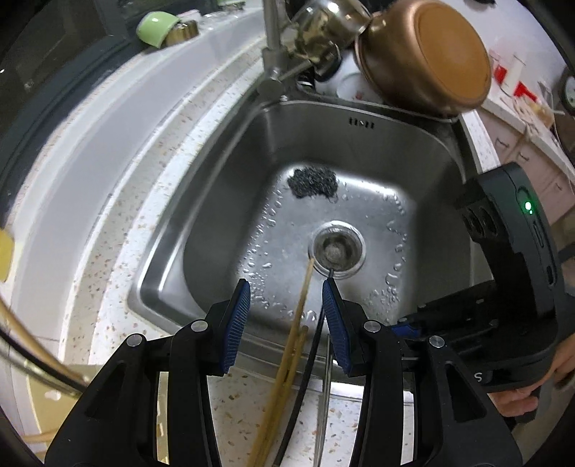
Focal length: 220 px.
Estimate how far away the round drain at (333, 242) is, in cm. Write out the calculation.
Real size ~ 11.5 cm
Opposite edges: (324, 223), (350, 276)
Size in pixels = sqrt((350 - 324)**2 + (276 - 223)**2) = 59 px
Distance = focal length * real size / size in pixels = 220 * 11.5 / 59 = 42.9 cm
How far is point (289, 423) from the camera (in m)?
0.137
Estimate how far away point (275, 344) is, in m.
0.191
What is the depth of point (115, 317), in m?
0.194
